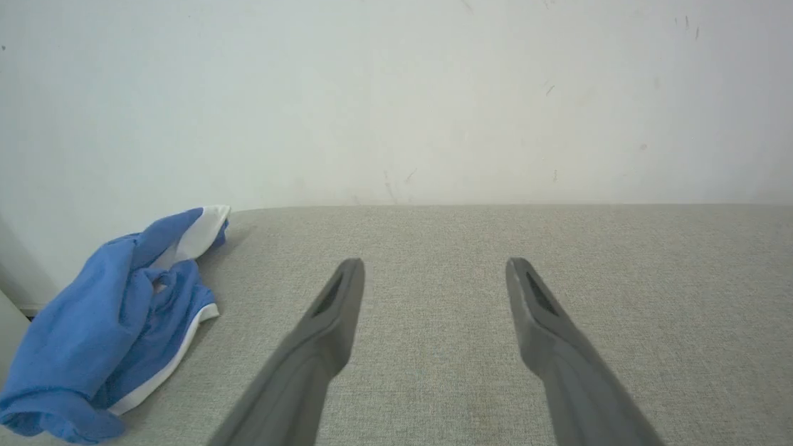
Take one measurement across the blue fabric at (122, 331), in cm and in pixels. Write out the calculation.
True size ≈ 8.6 cm
Opposite edges: (62, 290), (167, 363)
Size in pixels = √((167 - 62)² + (363 - 290)²) = 128 px
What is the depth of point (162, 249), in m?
0.30
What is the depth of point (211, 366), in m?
0.25
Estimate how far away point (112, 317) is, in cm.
21.5
